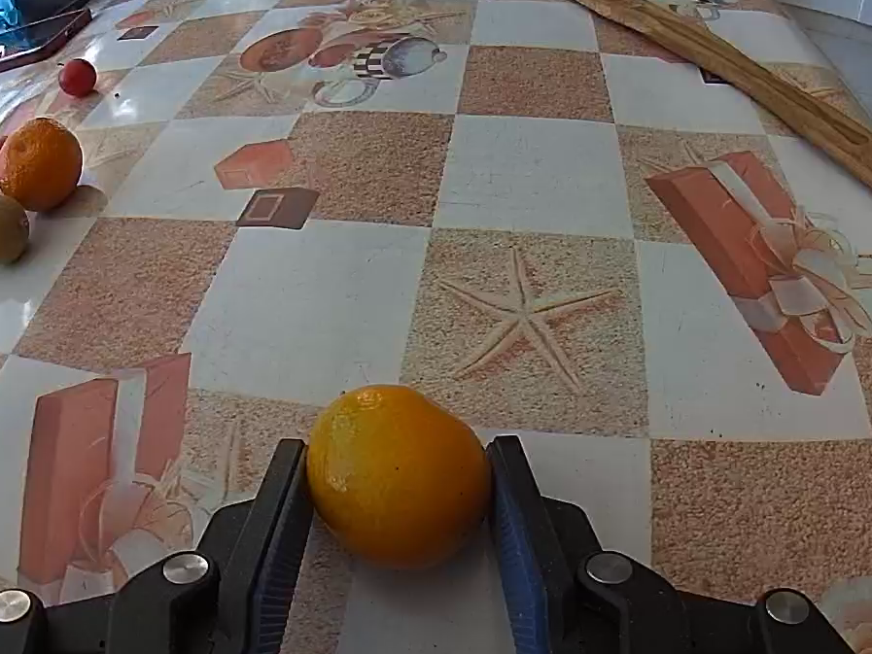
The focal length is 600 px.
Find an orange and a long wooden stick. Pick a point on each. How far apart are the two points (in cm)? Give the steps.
Orange: at (395, 471), depth ≈ 10.0 cm
Long wooden stick: at (870, 169), depth ≈ 16.2 cm
Gap across the image ≈ 18.5 cm
Depth gap = 16.2 − 10.0 = 6.2 cm
Straight-line distance = √(gap across the image² + depth gap²) = √(18.5² + 6.2²) = 19.5 cm
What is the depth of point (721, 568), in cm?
10.4
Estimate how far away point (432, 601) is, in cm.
10.9
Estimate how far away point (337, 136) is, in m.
0.219
